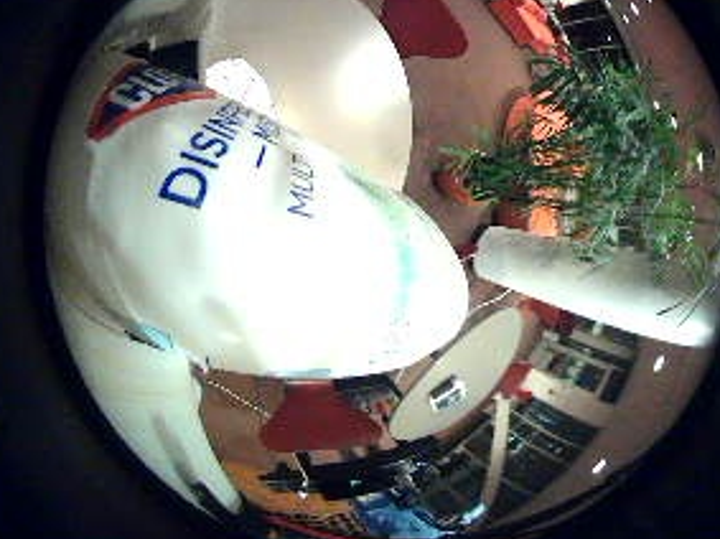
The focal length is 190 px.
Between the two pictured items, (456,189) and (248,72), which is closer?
(248,72)

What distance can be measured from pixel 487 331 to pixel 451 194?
3.048ft

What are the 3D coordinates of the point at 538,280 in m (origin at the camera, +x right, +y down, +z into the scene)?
(1.245, 0.176, 1.041)

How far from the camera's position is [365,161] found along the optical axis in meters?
0.36

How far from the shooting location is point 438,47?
12.81 inches

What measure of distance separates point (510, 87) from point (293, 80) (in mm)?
3019

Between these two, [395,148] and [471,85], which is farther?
[471,85]

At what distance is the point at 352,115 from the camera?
1.034ft

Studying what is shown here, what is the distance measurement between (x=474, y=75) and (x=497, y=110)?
0.51 m

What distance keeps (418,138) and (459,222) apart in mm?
820

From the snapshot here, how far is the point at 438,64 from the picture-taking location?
96.5 centimetres

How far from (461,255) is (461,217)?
4.030ft

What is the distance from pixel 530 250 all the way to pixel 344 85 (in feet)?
5.11

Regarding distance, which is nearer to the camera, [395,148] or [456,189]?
[395,148]

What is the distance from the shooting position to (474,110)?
1214mm

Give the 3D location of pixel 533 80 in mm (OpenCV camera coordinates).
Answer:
(2989, -3086, 1301)

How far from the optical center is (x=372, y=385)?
1482 mm

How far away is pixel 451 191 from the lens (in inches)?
45.64

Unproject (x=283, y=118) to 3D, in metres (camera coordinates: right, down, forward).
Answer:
(-0.161, -0.274, 0.283)

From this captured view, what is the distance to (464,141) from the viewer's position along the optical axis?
128.7cm

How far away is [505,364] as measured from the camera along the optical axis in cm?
101.7

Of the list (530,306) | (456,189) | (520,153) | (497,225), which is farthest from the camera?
(530,306)

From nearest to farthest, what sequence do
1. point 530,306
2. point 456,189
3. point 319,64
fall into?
1. point 319,64
2. point 456,189
3. point 530,306
